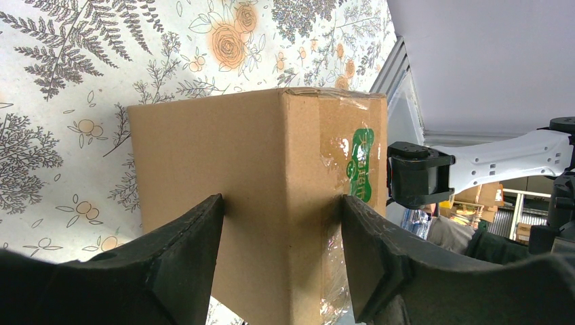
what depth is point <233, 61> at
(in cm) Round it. Approx. 30 cm.
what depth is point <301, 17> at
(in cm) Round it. Approx. 38 cm.
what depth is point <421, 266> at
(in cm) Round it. Approx. 6 cm.
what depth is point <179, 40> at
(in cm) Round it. Approx. 26 cm.
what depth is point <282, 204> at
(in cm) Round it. Approx. 12 cm.
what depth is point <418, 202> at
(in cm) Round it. Approx. 40 cm.
